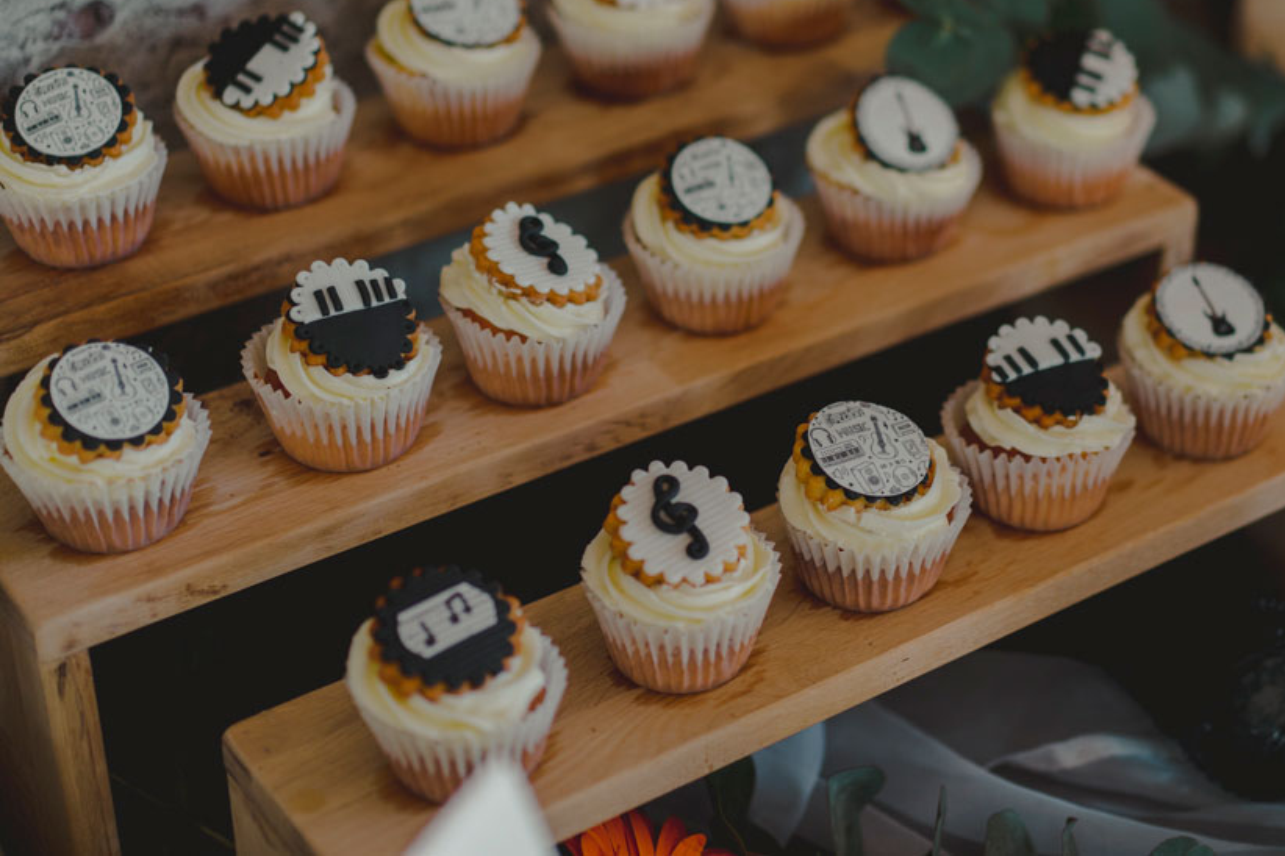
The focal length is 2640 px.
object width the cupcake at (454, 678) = 7.5 cm
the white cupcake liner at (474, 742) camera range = 85.3 cm
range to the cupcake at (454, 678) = 84.9 cm
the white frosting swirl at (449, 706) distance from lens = 85.1 cm
